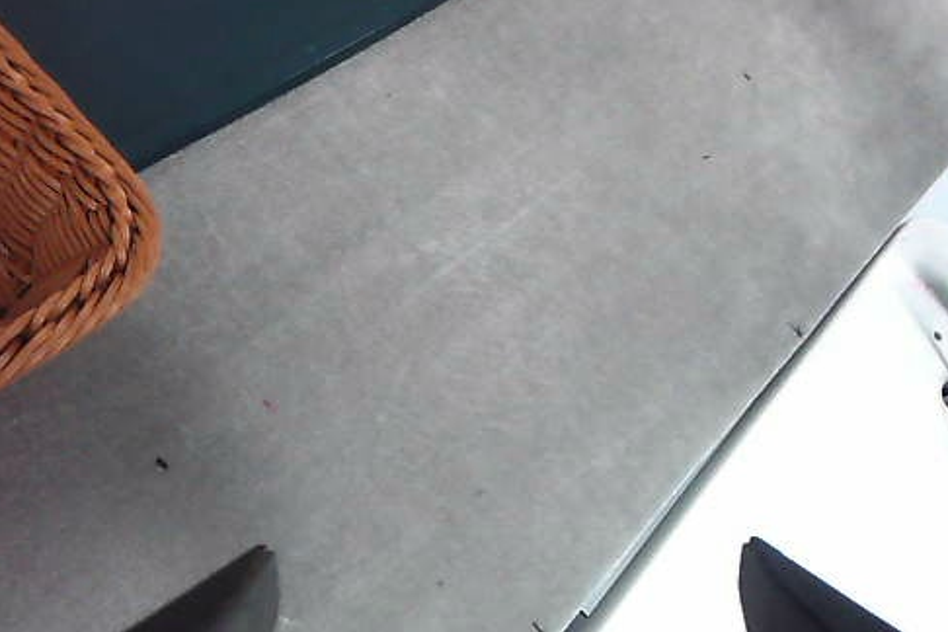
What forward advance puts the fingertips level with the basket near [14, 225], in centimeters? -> 19.6
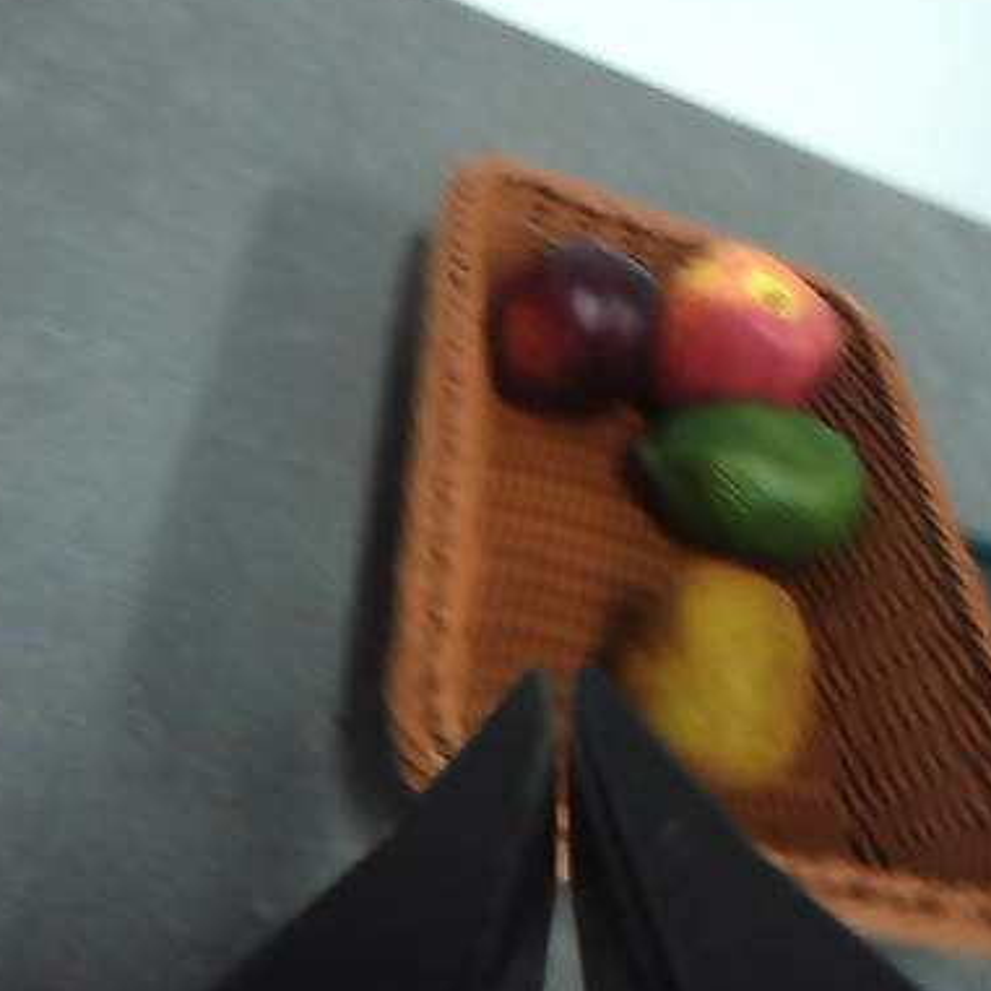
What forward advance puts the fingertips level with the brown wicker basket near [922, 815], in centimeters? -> 18.2
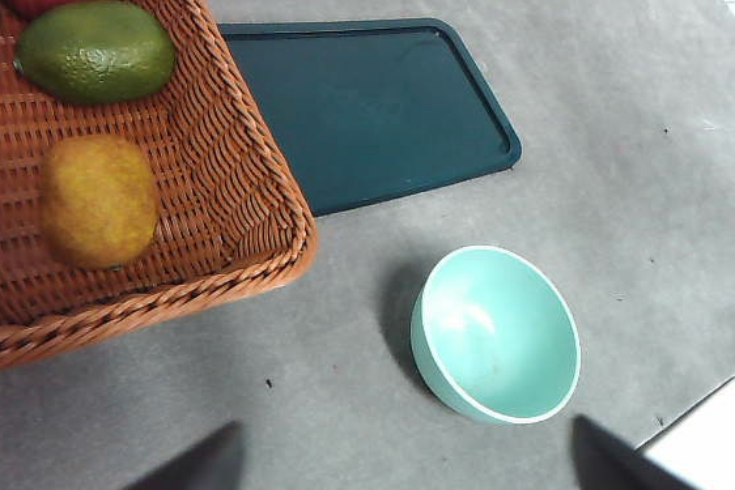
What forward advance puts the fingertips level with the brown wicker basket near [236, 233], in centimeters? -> 24.5
